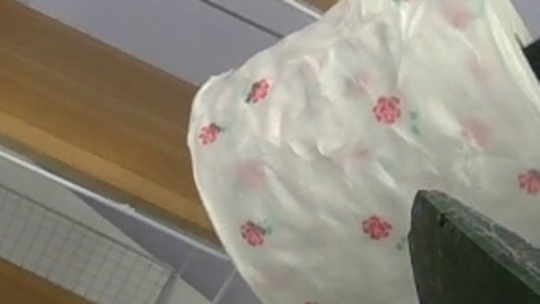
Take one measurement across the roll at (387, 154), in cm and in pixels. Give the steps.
Physical size ≈ 11.4 cm
Endpoints: (218, 237), (536, 81)
Size in pixels = √((536 − 218)² + (237 − 81)²) = 354 px
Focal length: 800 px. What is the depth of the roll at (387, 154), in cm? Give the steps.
Depth = focal length × physical size / size in pixels = 800 × 11.4 / 354 = 25.8 cm
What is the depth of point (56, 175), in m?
0.483
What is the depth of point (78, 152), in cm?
49.4
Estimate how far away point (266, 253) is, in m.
0.272
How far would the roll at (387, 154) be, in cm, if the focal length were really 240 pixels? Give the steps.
Depth = focal length × physical size / size in pixels = 240 × 11.4 / 354 = 7.7 cm
